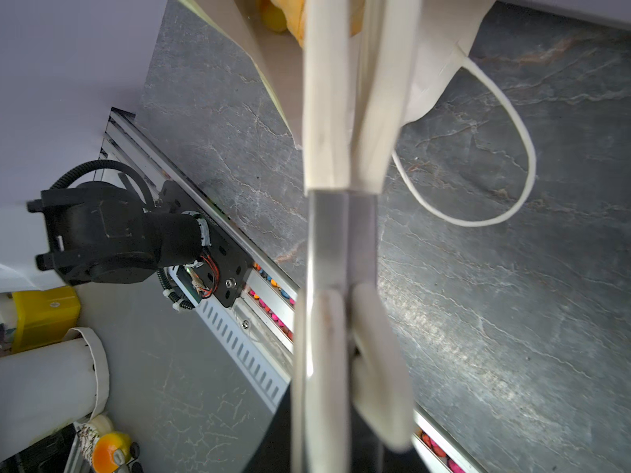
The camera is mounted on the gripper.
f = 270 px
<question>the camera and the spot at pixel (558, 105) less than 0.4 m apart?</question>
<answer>Yes</answer>
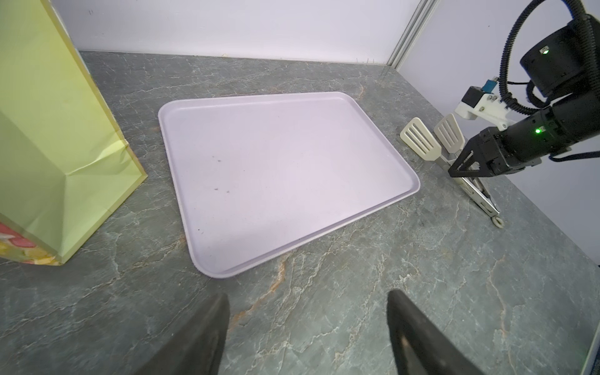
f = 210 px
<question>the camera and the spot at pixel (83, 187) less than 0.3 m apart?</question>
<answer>Yes</answer>
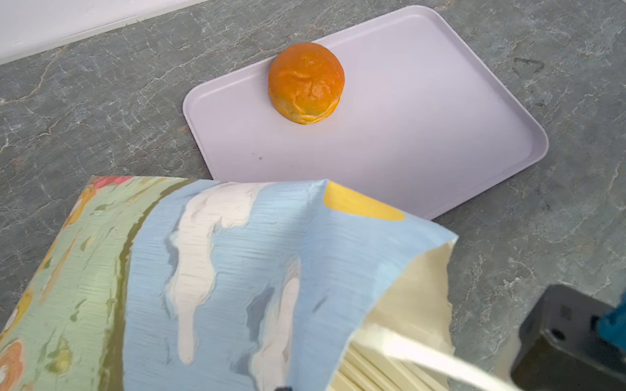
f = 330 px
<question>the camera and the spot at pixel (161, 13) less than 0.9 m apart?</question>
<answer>Yes</answer>
